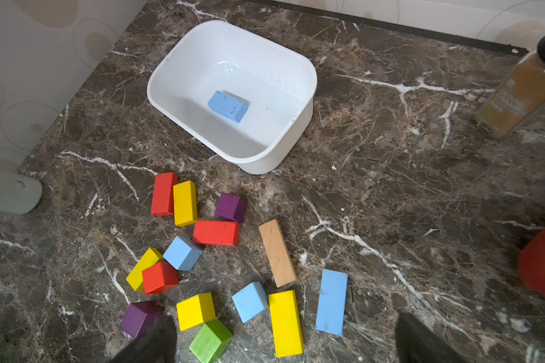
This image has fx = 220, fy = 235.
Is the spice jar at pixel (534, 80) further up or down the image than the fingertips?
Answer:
up
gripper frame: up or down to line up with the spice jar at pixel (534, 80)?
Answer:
up
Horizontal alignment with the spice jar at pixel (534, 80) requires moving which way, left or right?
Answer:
right
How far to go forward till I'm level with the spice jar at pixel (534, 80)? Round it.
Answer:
~7in
